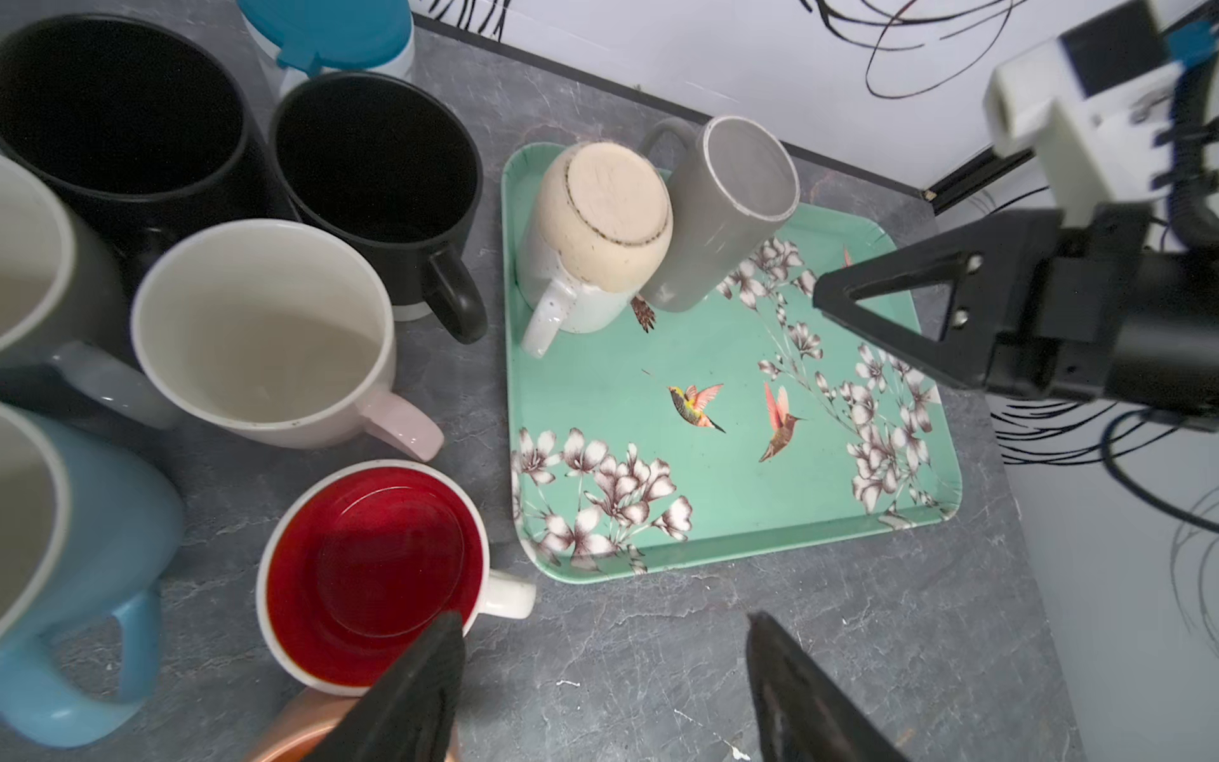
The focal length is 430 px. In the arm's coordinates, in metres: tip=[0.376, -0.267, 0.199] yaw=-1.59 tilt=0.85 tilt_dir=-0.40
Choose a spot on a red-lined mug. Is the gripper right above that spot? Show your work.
Red-lined mug: pixel (369, 560)
Where the gripper would land: (501, 582)
Offset right in the image: about -0.061 m
Offset up in the image: about 0.008 m
Image right, in the arm's axes = (cos(yaw), sin(yaw)) = (cos(-1.59), sin(-1.59)) = (-0.019, -1.000)
Image up, in the arm's axes = (-sin(yaw), cos(yaw)) = (1.000, -0.019)
Move = offset right * image right + offset up * image up = -0.061 * (-0.019, -1.000) + 0.008 * (1.000, -0.019) = (0.009, 0.061) m
New position = tip + move = (0.376, -0.267) + (0.009, 0.061) = (0.385, -0.206) m
Distance to move = sqrt(0.009^2 + 0.061^2) = 0.062 m
Lined up (within 0.02 m)? 0.062 >= 0.02, so no
